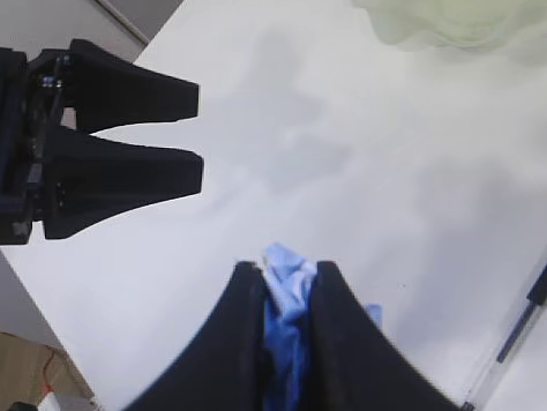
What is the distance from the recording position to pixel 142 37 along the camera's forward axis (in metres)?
1.353

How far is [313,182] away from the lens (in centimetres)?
51.1

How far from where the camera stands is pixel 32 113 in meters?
0.290

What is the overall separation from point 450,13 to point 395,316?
0.287m

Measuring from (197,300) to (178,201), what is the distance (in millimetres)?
123

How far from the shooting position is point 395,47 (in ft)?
1.726

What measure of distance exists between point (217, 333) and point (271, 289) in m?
0.019

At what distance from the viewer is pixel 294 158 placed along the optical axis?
0.536 metres

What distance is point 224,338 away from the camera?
0.289 feet

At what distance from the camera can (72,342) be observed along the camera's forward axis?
0.592 meters

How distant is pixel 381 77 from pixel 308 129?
3.32 inches

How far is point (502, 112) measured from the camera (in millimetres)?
437

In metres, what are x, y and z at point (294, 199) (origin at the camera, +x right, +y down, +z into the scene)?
(0.019, -0.006, 0.514)

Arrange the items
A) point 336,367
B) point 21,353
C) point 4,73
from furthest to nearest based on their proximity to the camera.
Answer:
point 21,353
point 4,73
point 336,367

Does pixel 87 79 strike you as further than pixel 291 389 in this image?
Yes

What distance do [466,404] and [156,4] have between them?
1225 mm

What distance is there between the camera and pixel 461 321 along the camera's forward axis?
0.387m

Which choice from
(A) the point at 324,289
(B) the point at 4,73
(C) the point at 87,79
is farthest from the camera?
(C) the point at 87,79

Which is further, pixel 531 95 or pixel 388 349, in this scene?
pixel 531 95

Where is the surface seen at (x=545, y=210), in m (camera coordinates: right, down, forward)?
(0.186, 0.003, 0.387)

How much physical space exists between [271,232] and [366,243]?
96 millimetres

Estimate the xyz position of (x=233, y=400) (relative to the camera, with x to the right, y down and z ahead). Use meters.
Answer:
(-0.005, 0.024, 0.073)

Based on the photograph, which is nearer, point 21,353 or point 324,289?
point 324,289
